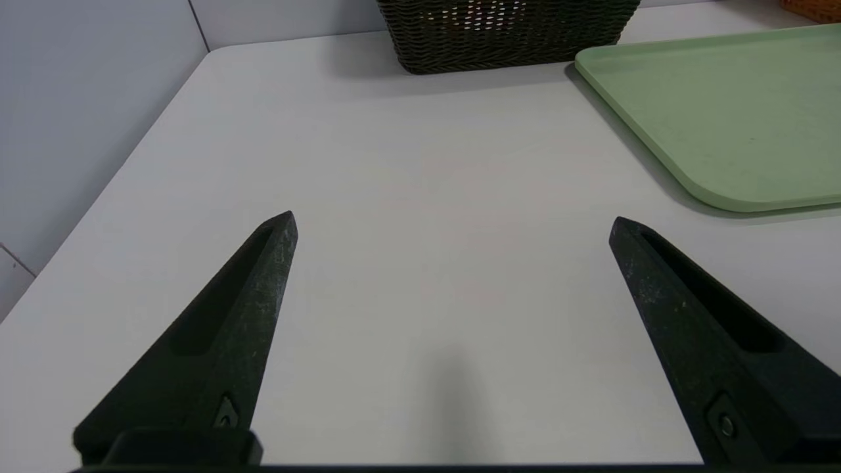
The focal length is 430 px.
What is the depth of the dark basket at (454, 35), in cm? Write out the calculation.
Real size ≈ 23.6 cm
Opposite edges: (391, 36), (618, 36)
Size in the image = 618 − 391 = 227 px
Depth = focal length × real size ÷ size in the image = 430 × 23.6 ÷ 227 = 44.7 cm
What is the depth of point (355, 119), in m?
0.38
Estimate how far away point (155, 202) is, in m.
0.31
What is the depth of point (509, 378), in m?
0.20
